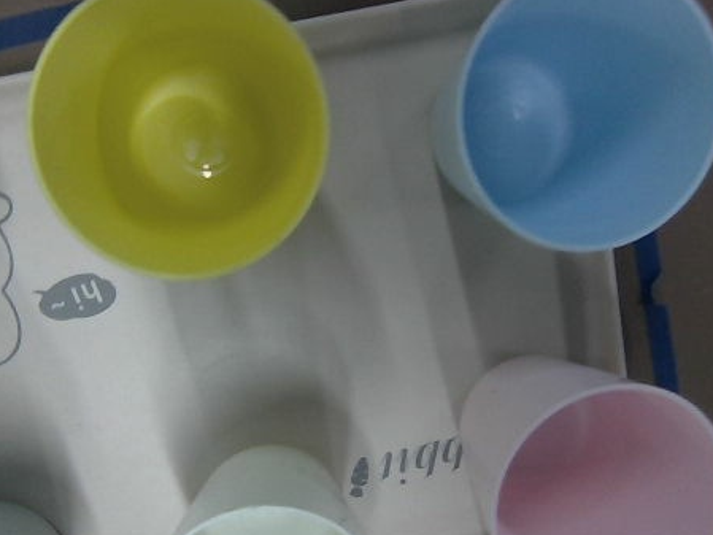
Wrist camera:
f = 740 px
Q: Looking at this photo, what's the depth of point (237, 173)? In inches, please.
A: 10.8in
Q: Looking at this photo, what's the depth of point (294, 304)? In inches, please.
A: 11.3in
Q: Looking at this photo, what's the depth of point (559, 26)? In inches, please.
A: 9.4in
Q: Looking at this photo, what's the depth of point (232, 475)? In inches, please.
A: 10.5in
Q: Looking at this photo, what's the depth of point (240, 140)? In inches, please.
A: 10.7in
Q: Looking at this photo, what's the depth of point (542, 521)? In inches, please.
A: 10.4in
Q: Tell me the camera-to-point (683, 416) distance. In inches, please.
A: 8.8in
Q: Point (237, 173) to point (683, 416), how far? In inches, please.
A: 6.8in
